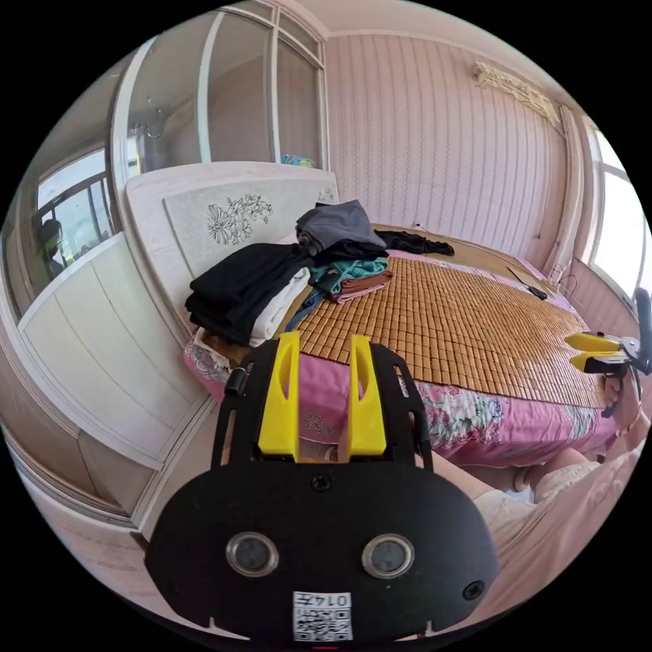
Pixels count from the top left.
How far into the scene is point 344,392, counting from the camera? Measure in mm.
468 mm
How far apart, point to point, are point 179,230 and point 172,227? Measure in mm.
34 mm
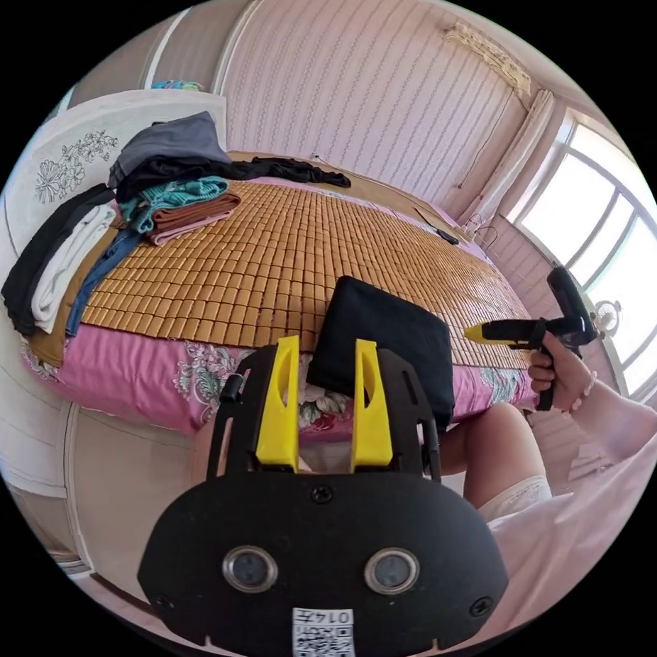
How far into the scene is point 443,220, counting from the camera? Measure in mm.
1593 mm
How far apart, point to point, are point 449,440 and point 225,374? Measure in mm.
679 mm
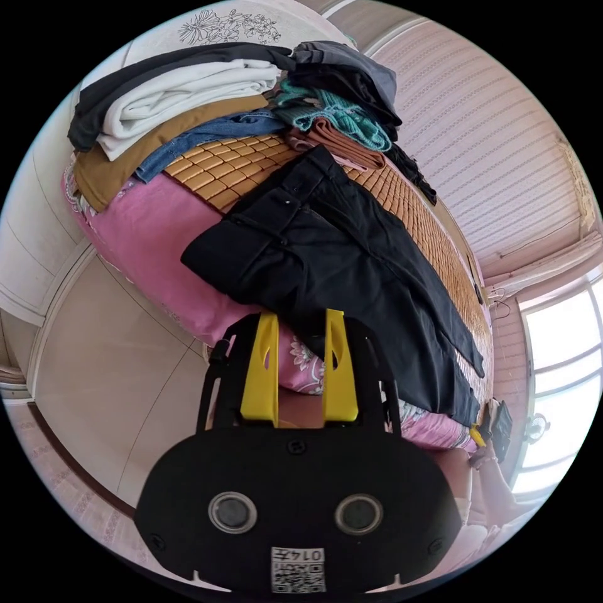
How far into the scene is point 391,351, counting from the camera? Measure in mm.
263 mm
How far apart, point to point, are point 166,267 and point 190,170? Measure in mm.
171 mm
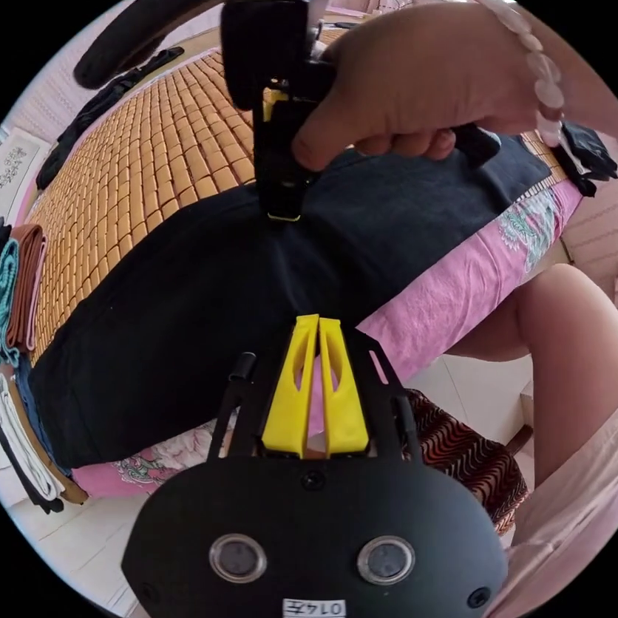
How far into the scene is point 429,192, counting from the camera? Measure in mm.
212 mm
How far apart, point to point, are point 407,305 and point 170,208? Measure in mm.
322 mm
